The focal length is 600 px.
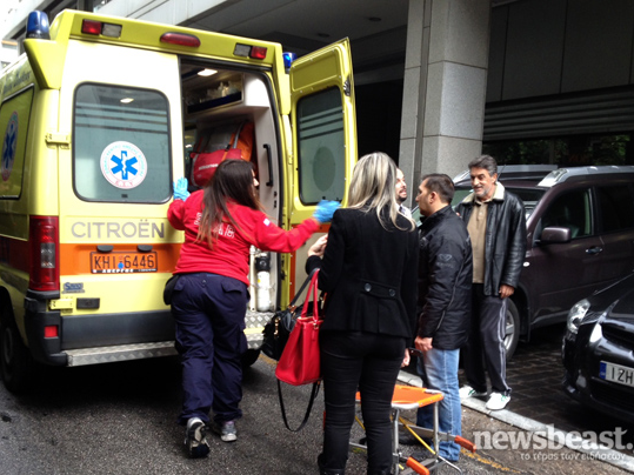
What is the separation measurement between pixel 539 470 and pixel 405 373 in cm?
188

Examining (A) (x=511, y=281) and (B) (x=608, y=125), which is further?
(B) (x=608, y=125)

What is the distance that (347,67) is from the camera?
4489 millimetres

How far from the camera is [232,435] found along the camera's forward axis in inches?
155

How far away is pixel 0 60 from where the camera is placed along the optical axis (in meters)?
34.3

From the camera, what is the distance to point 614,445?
421 centimetres

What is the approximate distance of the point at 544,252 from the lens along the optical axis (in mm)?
5921

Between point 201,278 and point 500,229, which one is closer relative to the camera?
point 201,278

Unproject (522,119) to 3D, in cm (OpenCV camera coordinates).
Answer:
(375, -215, 1117)

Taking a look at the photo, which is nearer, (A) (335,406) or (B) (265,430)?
(A) (335,406)

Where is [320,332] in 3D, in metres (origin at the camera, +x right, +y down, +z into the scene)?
(0.02, 0.47, 2.97)

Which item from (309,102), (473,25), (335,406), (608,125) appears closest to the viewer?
(335,406)

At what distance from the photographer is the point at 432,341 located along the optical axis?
368 centimetres

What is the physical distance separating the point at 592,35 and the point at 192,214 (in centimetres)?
867

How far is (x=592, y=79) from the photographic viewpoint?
10079mm

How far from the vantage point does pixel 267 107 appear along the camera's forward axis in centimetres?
516

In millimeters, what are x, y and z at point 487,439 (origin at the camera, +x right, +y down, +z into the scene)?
(1184, 1403, 4254)

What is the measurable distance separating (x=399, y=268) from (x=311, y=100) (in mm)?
2440

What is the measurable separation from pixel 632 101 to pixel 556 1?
2202 millimetres

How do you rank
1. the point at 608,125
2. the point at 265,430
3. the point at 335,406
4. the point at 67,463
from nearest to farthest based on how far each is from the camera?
1. the point at 335,406
2. the point at 67,463
3. the point at 265,430
4. the point at 608,125

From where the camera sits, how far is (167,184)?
4389 mm

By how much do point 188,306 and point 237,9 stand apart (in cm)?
929

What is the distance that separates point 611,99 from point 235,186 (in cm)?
825
